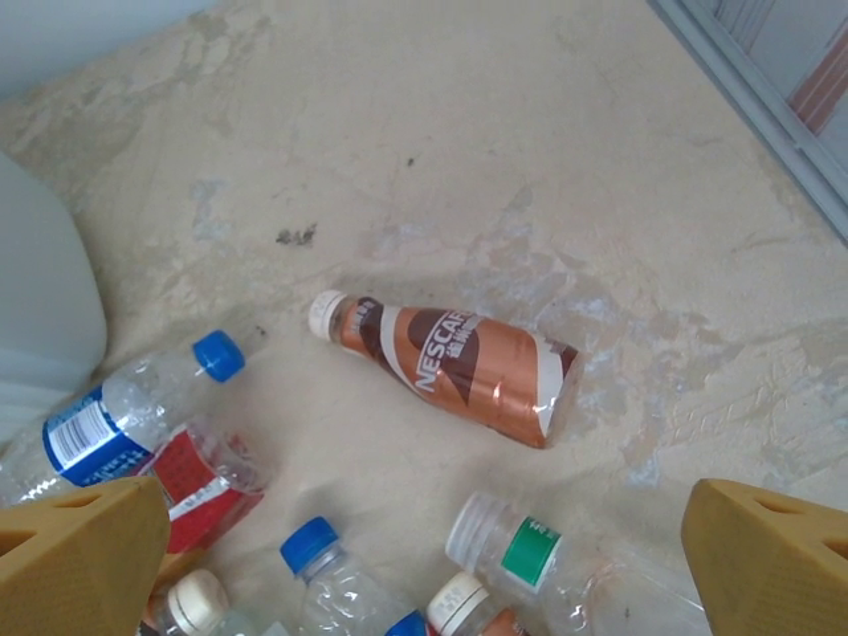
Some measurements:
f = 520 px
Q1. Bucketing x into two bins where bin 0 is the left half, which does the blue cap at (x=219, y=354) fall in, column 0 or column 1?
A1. Column 0

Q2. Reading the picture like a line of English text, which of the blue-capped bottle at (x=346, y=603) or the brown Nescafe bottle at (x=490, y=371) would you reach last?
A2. The brown Nescafe bottle

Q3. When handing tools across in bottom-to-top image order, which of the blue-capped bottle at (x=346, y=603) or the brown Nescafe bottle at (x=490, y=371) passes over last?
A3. The brown Nescafe bottle

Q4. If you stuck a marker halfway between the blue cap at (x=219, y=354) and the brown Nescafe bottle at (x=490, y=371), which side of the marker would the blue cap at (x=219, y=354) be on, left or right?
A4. Left

